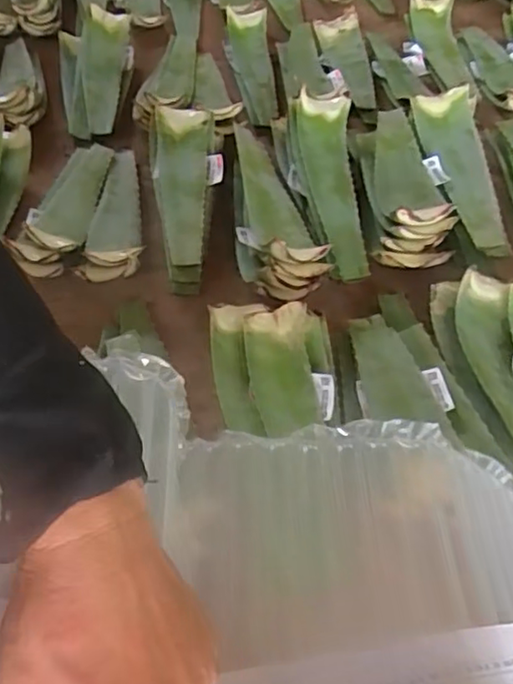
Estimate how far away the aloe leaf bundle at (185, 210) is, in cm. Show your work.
Edge pixels: (185, 108), (185, 293)
Real size ≈ 34.7 cm
Apparent size = 293 - 108 = 185 px
Focal length ≈ 630 px
Distance = focal length × real size / apparent size = 630 × 34.7 / 185 = 118.2 cm
